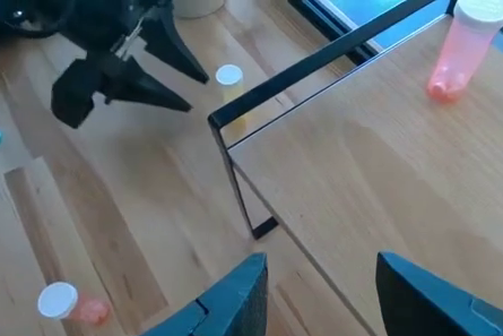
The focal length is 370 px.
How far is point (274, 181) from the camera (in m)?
0.21
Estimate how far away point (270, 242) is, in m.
0.35
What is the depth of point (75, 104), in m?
0.33
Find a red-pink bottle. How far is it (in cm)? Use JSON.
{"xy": [473, 46], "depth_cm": 19.8}
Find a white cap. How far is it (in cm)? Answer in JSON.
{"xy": [58, 295], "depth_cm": 27.5}
